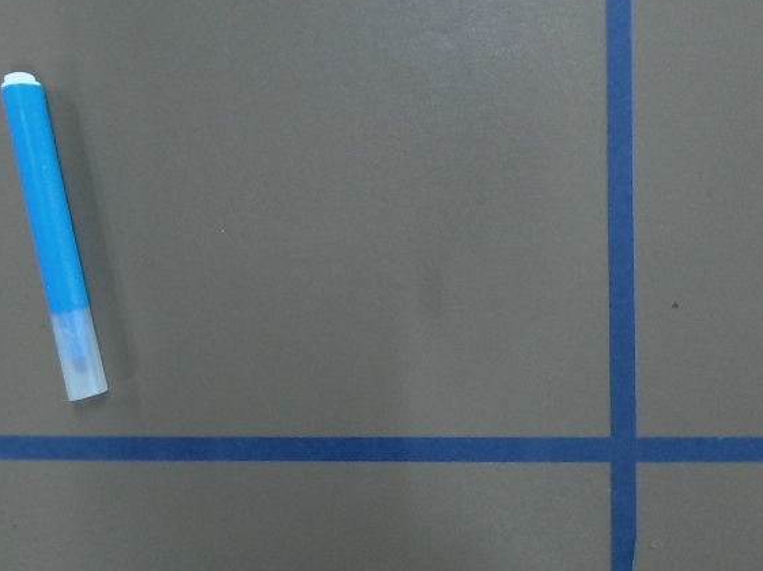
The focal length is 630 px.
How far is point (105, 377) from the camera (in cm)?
25.6
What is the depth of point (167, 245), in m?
0.259
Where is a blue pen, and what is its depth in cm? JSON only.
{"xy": [23, 95], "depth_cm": 25.0}
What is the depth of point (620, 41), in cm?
25.1
